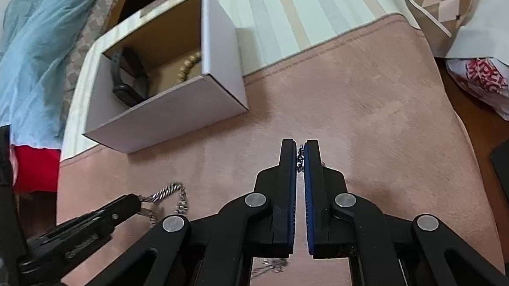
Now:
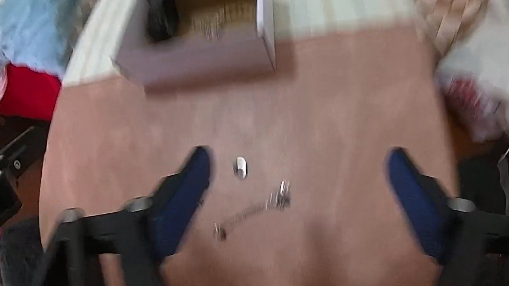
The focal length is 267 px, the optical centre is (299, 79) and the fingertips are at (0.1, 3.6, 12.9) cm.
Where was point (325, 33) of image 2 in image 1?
[298, 54]
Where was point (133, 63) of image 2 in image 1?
[100, 133]
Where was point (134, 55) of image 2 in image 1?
[100, 124]
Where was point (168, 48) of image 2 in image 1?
[132, 109]
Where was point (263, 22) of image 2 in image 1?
[209, 60]
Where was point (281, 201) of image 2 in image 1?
[275, 259]
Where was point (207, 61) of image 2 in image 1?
[169, 117]
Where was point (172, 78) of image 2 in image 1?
[145, 139]
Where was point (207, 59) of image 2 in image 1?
[167, 114]
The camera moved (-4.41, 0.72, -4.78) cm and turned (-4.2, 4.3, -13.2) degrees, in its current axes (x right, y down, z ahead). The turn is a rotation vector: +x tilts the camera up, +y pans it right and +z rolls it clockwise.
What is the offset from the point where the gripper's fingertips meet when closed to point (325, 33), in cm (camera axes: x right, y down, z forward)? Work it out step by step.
Match in image 1: (298, 54)
Lens distortion: small
Corrected for the turn = (298, 54) rotated by (4.2, -4.3, 13.2) degrees = (286, 32)
Shift in x = 286 - 325 = -39 px
Pixels from centre = 286 - 299 = -13 px
Depth = (focal length · move right - pixels from centre · move ahead) / shift = (267 · (-4.41) - (-13) · (-4.78)) / (-39) = (-1177.47 - 62.14) / (-39) = -1239.61 / (-39) = 31.8 cm
Right of the camera = (x - centre x) · depth / focal length = (325 - 299) · 31.8 / 267 = 3.1 cm
Down from the camera = (y - centre y) · depth / focal length = (33 - 79) · 31.8 / 267 = -5.5 cm
From the fingertips = (right, down, depth) - fingertips = (3.1, -5.5, 31.8) - (0.1, 3.6, 12.9) = (3.0, -9.1, 18.9) cm
Is that point where the fingertips would close? no
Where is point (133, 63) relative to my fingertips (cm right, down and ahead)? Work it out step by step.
Match in image 1: (100, 133)
Lens distortion: too large to triangulate
Depth ≈ 25.4 cm
Right of the camera ≈ -18.4 cm
Down from the camera ≈ -1.8 cm
From the fingertips = (right, down, depth) - fingertips = (-18.4, -1.8, 25.4) - (0.1, 3.6, 12.9) = (-18.5, -5.4, 12.5) cm
Is that point where the fingertips would close? no
